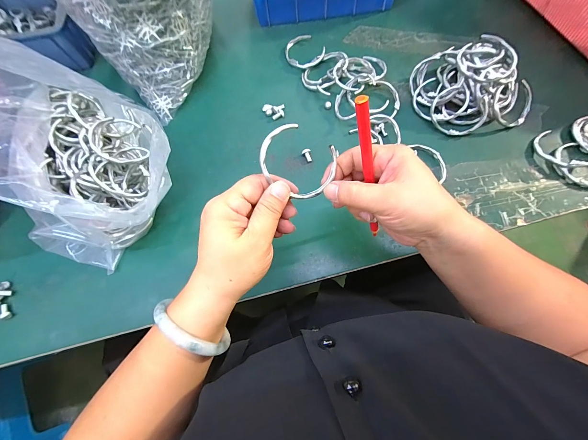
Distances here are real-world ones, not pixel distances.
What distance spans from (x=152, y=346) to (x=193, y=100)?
0.348 meters

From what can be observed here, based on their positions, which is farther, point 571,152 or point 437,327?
point 571,152

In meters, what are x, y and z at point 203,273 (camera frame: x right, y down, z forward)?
(-0.067, 0.039, 0.199)

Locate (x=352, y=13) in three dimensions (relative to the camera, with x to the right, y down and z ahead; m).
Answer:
(0.095, -0.337, 0.436)

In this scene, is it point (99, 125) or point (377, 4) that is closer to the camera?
point (99, 125)

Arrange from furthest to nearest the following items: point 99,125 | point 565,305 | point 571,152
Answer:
1. point 571,152
2. point 99,125
3. point 565,305

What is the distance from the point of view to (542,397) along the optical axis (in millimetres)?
148

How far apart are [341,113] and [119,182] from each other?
1.002ft

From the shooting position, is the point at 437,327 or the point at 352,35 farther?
the point at 352,35

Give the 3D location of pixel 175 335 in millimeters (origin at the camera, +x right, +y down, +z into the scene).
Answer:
(-87, 84, 197)

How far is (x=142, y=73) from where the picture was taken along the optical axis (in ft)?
1.245

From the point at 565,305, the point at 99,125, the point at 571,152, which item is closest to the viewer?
the point at 565,305

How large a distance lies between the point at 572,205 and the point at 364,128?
325 mm

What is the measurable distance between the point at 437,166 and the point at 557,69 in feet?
0.829

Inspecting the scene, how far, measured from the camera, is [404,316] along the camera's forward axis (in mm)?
219

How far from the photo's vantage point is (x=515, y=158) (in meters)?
0.348

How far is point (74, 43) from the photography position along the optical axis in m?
0.412

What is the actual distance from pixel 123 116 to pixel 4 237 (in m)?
0.226

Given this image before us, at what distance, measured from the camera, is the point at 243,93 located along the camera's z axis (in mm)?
407

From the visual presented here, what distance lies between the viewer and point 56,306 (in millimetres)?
328

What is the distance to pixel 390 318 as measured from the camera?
21.7 cm

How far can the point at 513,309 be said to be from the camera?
235mm

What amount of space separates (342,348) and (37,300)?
1.242 feet
